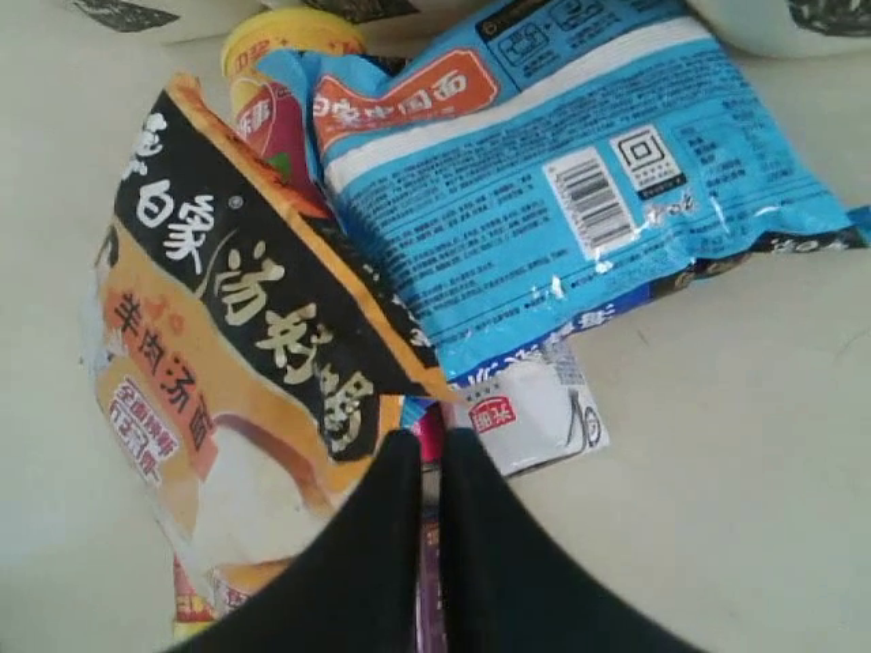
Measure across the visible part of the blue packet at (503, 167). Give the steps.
True size ≈ 13.8 cm
Edges: (345, 228), (742, 77)
Apparent size = √((742 − 345)² + (228 − 77)²) = 425 px
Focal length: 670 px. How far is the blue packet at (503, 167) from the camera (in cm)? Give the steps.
Depth = focal length × true size / apparent size = 670 × 13.8 / 425 = 21.8 cm
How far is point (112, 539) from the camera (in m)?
0.436
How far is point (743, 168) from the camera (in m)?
0.203
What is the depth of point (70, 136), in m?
0.537
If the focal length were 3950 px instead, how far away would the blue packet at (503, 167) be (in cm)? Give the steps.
Depth = focal length × true size / apparent size = 3950 × 13.8 / 425 = 128.3 cm
